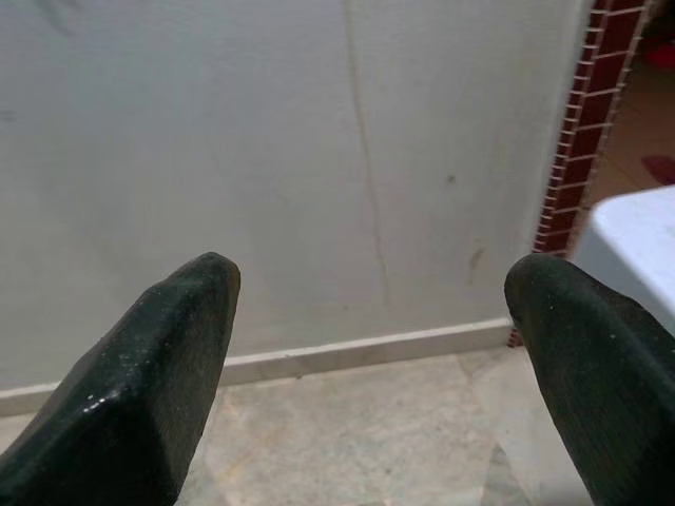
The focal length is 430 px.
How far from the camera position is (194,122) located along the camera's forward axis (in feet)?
1.909

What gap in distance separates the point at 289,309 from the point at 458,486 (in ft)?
1.491

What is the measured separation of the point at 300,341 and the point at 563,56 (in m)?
0.692

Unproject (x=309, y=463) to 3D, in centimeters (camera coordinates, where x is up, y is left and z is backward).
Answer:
(-43.1, 5.8, -84.1)

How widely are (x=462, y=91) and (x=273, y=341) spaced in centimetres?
61.2

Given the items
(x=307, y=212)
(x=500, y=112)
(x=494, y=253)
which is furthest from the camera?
(x=494, y=253)

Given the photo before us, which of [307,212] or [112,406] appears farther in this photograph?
[307,212]

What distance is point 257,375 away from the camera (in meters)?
0.965

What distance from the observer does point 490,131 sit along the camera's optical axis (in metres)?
0.626

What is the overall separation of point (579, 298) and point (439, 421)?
873mm

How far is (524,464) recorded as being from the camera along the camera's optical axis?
78.7cm

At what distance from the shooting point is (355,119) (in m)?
0.601

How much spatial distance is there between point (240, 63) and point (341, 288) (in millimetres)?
440

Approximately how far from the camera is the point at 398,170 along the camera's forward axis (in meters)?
0.660

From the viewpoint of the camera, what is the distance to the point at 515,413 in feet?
2.791

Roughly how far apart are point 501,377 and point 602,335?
930 mm

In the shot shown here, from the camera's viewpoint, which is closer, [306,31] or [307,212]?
[306,31]

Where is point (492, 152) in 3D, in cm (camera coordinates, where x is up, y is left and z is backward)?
(14.5, -23.5, -65.0)

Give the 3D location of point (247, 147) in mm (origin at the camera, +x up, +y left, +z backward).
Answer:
(144, 132, -612)

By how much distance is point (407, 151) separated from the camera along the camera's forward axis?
2.097 feet

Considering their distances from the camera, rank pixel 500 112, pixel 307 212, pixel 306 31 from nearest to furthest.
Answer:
pixel 306 31, pixel 500 112, pixel 307 212

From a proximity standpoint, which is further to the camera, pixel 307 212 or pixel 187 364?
pixel 307 212

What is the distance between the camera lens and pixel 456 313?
0.892 metres
